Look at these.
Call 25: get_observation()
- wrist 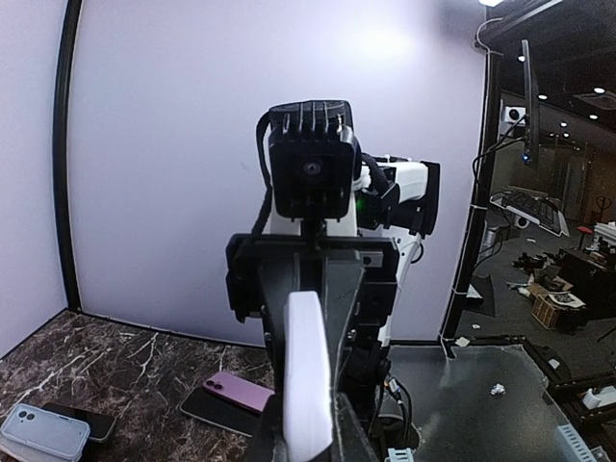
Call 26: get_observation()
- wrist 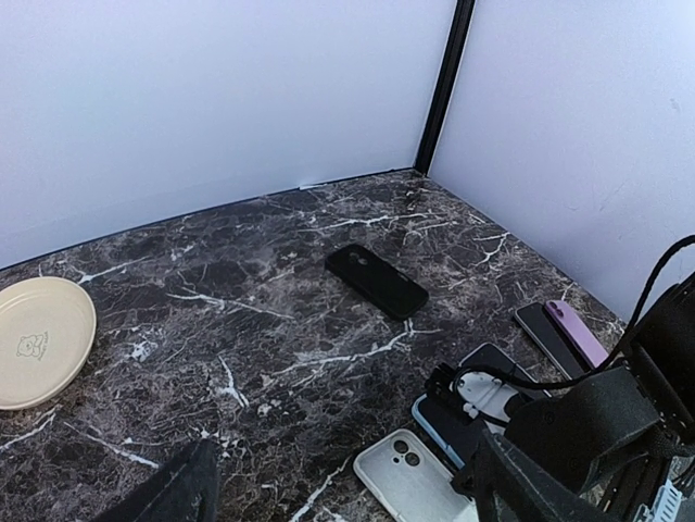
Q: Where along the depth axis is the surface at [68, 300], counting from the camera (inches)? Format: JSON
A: {"answer_in": 15.0}
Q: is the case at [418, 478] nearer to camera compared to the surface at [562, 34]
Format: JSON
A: {"answer": true}
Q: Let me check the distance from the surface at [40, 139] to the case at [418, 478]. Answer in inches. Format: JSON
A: {"answer_in": 24.9}
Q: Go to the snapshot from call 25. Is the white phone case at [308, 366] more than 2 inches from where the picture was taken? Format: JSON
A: {"answer": true}
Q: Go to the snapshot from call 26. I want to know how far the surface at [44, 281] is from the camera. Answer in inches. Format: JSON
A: {"answer_in": 15.1}
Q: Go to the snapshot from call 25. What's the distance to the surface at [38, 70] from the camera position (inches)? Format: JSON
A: {"answer_in": 21.5}
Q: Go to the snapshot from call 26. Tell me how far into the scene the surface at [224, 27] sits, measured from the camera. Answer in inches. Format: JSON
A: {"answer_in": 18.5}
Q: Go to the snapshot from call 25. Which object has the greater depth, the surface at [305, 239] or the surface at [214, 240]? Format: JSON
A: {"answer": "surface at [214, 240]"}
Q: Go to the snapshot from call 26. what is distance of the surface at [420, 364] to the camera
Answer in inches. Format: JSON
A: {"answer_in": 17.0}
